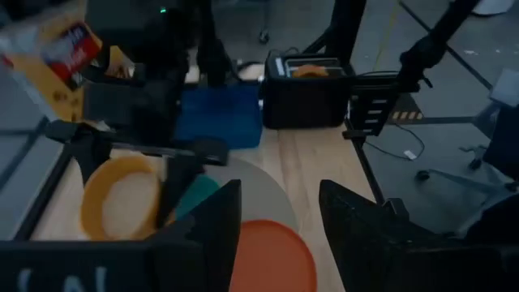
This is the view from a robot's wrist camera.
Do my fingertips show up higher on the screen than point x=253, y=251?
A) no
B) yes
B) yes
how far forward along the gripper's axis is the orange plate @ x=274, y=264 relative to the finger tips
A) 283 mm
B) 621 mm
A) 283 mm
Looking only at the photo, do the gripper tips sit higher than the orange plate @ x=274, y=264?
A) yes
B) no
A) yes
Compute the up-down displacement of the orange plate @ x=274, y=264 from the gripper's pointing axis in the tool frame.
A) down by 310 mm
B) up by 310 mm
A) down by 310 mm
